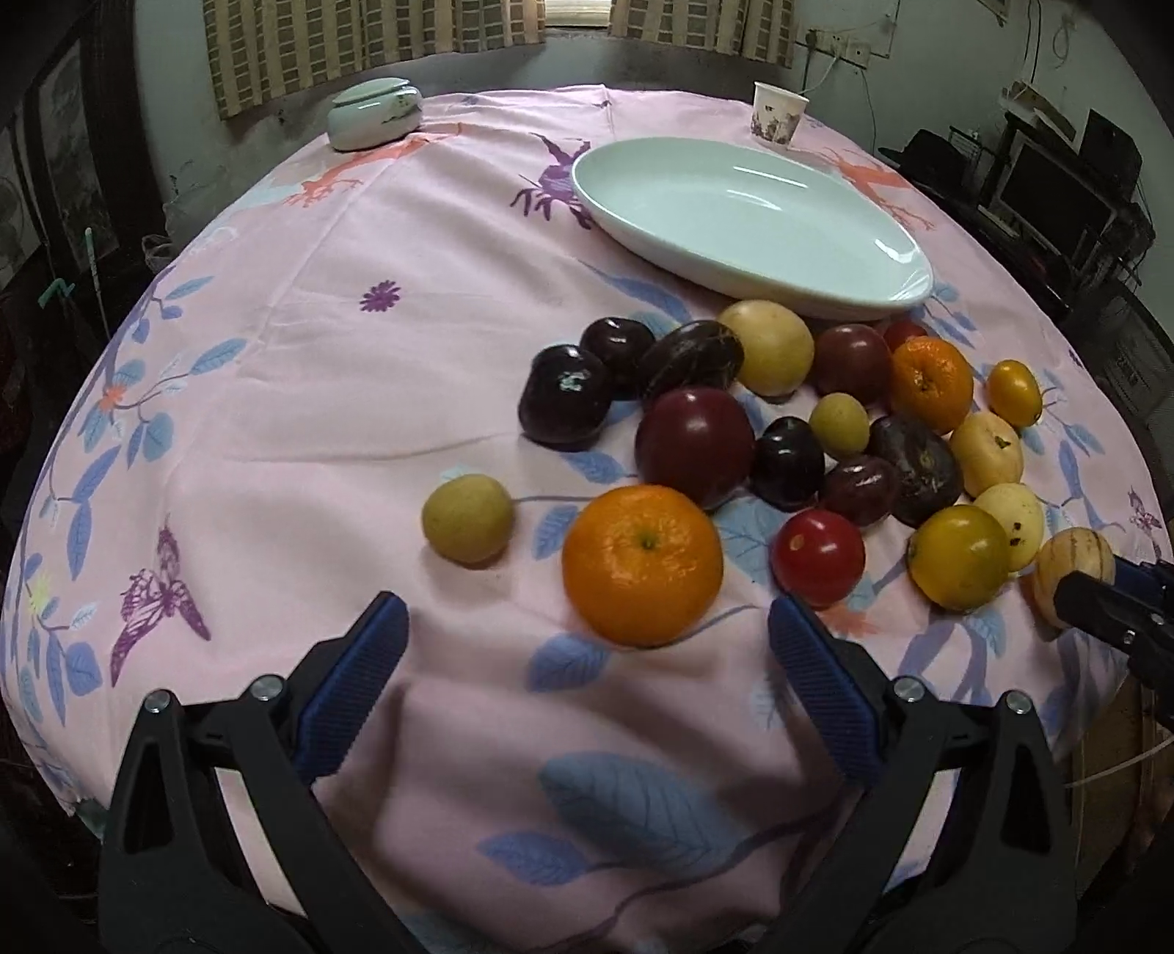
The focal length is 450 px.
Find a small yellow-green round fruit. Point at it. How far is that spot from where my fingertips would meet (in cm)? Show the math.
Where the fingertips would meet: pixel (586, 583), depth ≈ 13.1 cm
Small yellow-green round fruit: pixel (468, 518), depth ≈ 12.7 cm
Ahead = object depth − fingertip depth = 12.7 − 13.1 = -0.4 cm
Right of the fingertips ≈ -3.4 cm
Down from the fingertips ≈ -2.0 cm
Distance = √(ahead² + right² + down²) = √((-0.4)² + (-3.4)² + (-2.0)²) = 4.0 cm
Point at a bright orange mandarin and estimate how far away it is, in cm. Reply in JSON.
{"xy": [643, 563], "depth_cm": 10.8}
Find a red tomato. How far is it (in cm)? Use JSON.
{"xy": [819, 558], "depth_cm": 11.7}
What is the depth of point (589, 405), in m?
0.151
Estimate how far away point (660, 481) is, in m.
0.133
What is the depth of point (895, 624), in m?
0.122
